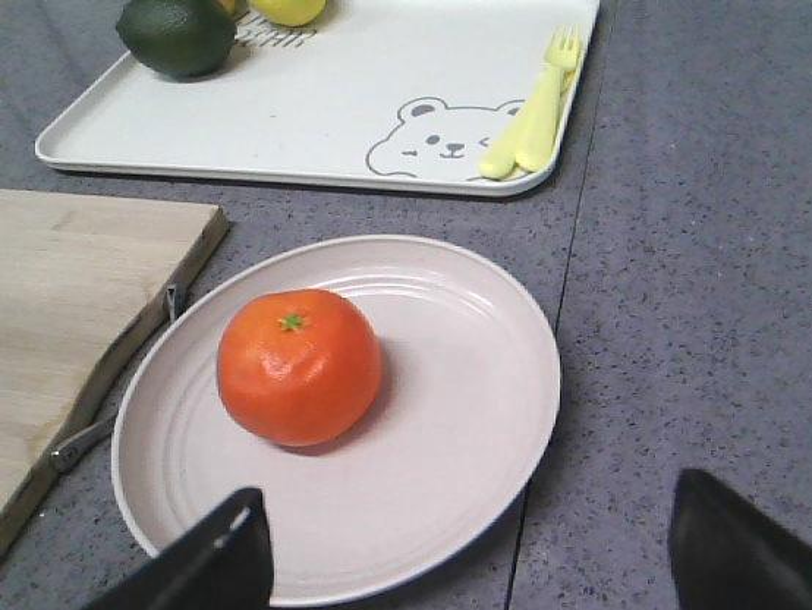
**The orange near (298, 370) or the wooden cutting board near (90, 264) — which is the hand nearer to?
A: the orange
B: the wooden cutting board**
A: the orange

**Report fingertip-to-off-white plate near (373, 506) range.
A: 19.6 cm
B: 28.6 cm**
A: 19.6 cm

